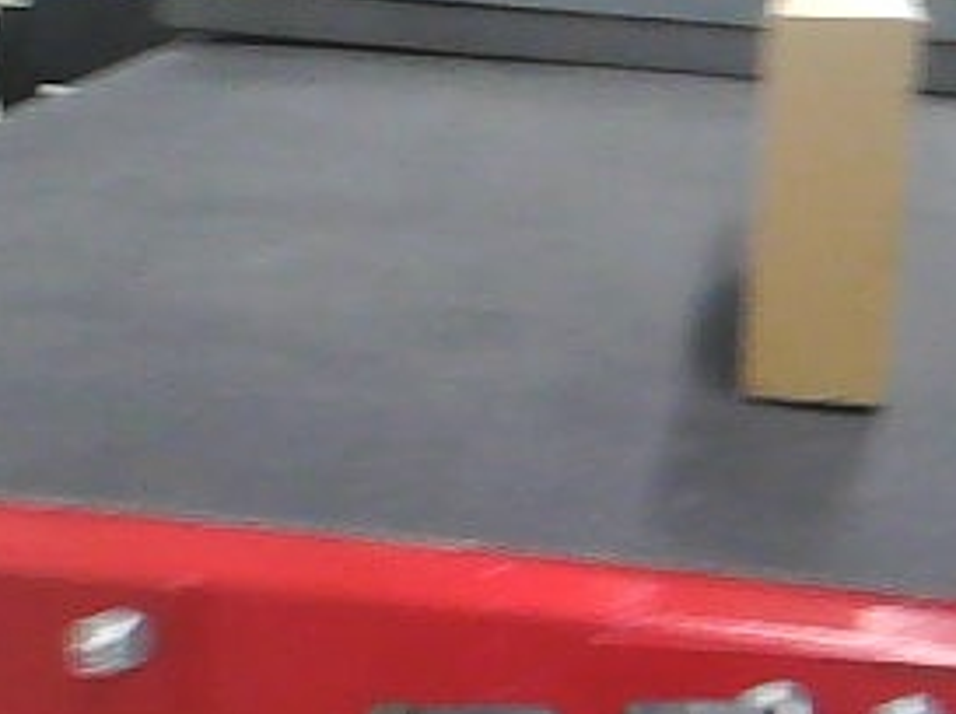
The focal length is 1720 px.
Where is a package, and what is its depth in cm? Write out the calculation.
Pixel: (835, 176)
Edges: (755, 173), (905, 185)
Span in the image = √((905 − 755)² + (185 − 173)²) = 150 px
Actual span ≈ 4.9 cm
Depth = focal length × actual span ÷ span in the image = 1720 × 4.9 ÷ 150 = 56.2 cm
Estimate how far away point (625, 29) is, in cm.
124.6
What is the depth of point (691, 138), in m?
1.075
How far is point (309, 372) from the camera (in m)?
0.653
